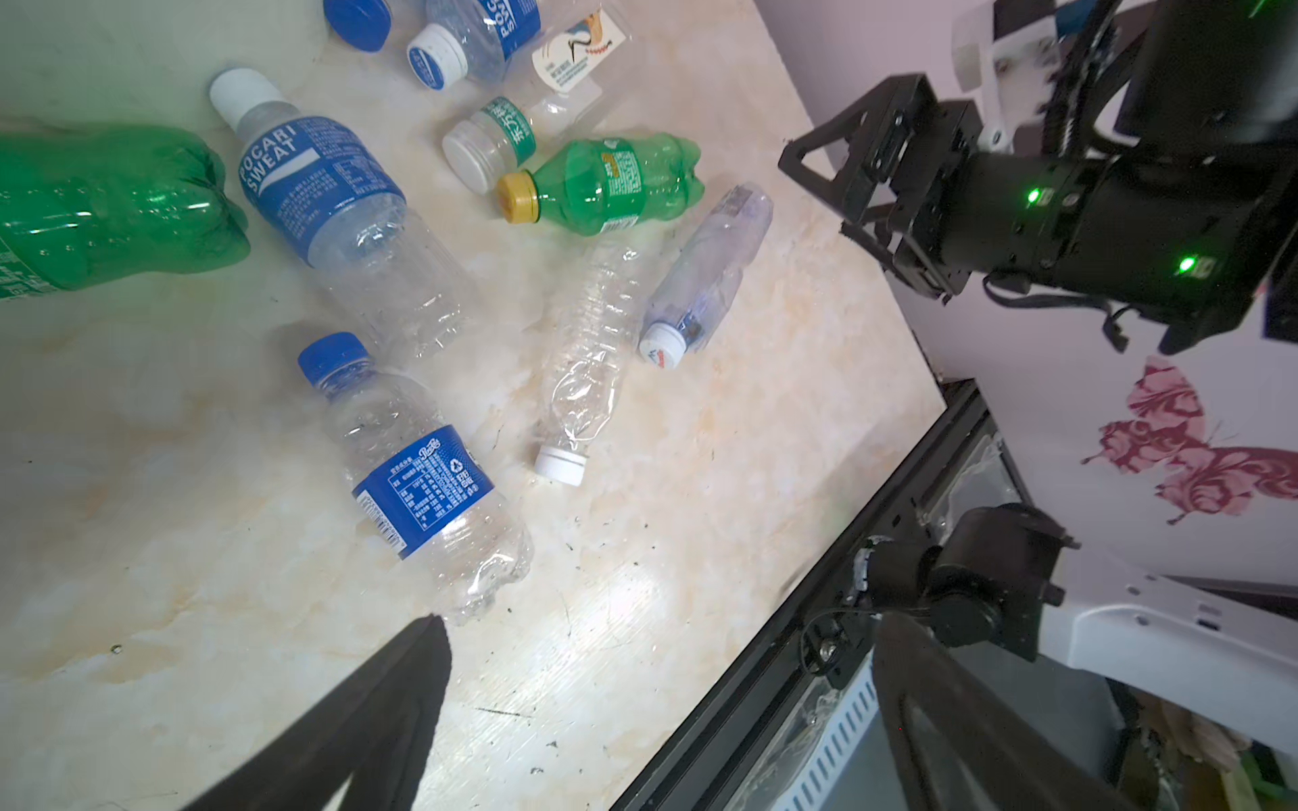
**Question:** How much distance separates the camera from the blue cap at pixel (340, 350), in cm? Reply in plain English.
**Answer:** In this image, the depth of the blue cap at pixel (340, 350) is roughly 23.8 centimetres.

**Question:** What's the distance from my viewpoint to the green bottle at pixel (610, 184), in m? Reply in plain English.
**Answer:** The green bottle at pixel (610, 184) sits 0.314 metres from the camera.

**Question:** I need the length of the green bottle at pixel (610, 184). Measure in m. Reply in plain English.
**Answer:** Tip to tip, the green bottle at pixel (610, 184) measures about 0.154 metres.

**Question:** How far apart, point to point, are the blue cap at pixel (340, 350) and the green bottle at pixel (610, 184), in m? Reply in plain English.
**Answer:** From the blue cap at pixel (340, 350) to the green bottle at pixel (610, 184) it is 0.191 metres.

